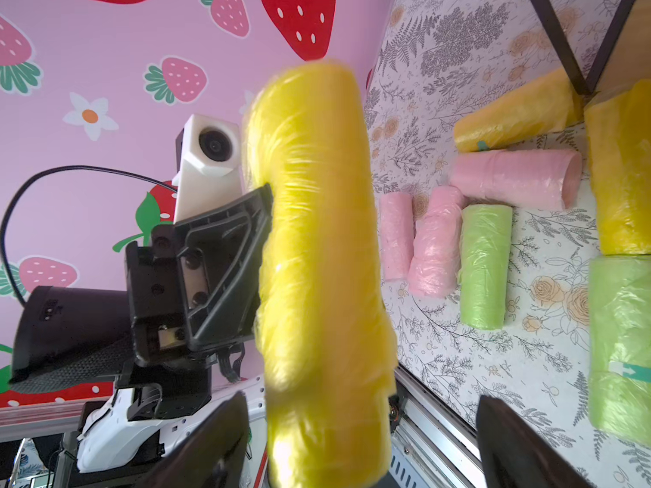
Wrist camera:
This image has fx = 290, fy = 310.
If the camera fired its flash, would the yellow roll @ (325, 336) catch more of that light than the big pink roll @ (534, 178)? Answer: yes
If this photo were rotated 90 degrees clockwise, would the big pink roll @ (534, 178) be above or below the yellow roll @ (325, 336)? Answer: below
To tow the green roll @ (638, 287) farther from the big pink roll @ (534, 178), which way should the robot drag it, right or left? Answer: right
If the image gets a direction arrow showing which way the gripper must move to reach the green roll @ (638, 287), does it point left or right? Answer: right
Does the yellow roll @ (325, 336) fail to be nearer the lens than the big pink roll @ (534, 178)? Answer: no
